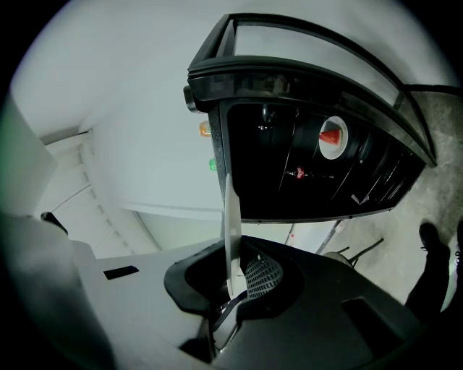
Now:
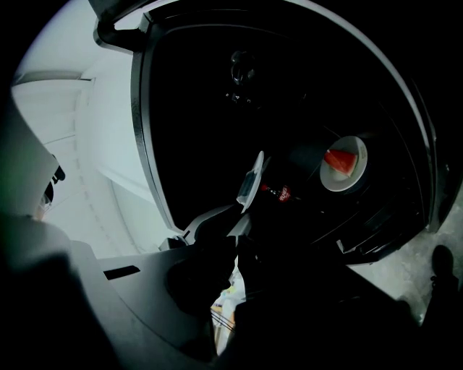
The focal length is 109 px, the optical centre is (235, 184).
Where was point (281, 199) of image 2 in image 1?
[298, 177]
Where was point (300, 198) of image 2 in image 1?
[312, 172]
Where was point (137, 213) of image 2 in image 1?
[171, 234]
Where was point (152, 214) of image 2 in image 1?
[186, 230]
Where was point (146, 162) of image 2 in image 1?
[223, 175]
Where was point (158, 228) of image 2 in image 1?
[194, 241]
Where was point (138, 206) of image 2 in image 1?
[171, 227]
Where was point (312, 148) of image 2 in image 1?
[308, 132]
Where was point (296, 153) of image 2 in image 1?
[299, 140]
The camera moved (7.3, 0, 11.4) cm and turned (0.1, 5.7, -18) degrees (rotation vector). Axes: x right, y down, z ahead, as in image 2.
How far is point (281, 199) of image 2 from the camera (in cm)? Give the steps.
In image 1: (298, 177)
Lens distortion: too large to triangulate
Estimated depth ~ 32.6 cm
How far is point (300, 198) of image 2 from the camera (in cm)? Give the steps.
In image 1: (312, 172)
Lens distortion: too large to triangulate
Estimated depth ~ 33.4 cm
